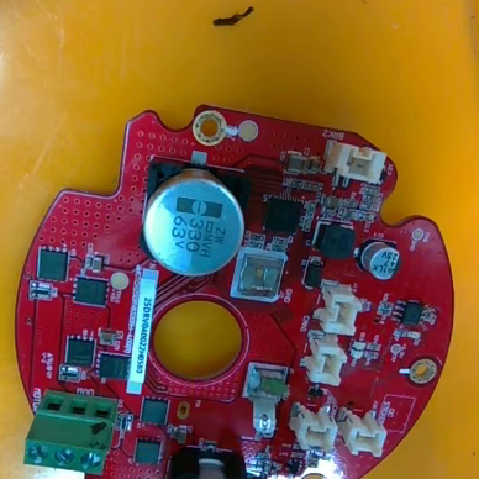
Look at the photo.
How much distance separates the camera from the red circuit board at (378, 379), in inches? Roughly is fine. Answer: 4 in
